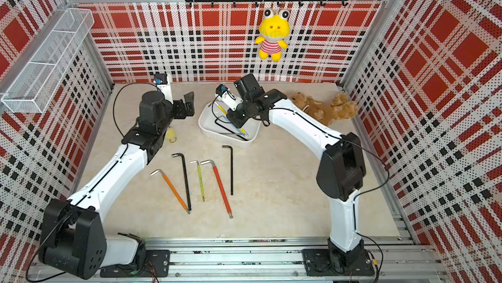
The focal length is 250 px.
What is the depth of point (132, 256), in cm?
63.0
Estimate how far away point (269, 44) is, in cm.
100.6
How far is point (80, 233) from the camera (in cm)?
40.7
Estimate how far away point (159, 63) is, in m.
1.213
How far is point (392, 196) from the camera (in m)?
0.927
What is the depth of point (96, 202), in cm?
44.2
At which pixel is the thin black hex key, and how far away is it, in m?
(231, 188), 0.904 m
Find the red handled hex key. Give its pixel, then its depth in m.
(220, 183), 0.910 m
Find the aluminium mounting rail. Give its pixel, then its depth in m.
(200, 270), 0.742 m
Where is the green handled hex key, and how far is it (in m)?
(191, 161), 0.970 m
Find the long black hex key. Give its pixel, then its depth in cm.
(188, 199), 87.5 cm
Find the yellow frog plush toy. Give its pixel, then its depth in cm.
(274, 26), 93.1 cm
